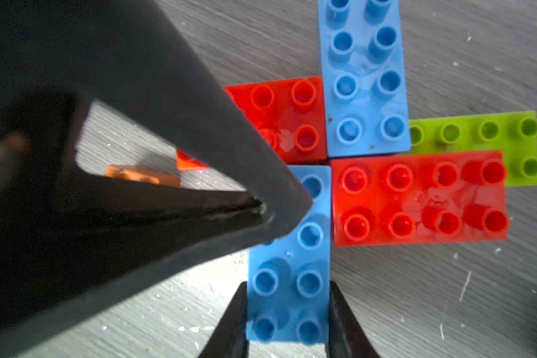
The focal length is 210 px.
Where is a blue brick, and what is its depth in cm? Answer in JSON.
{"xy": [358, 13], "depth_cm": 8.1}
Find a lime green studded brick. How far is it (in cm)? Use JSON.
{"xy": [507, 131], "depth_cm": 8.4}
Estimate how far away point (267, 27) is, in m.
0.126
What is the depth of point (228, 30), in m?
0.129
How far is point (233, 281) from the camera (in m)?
0.128
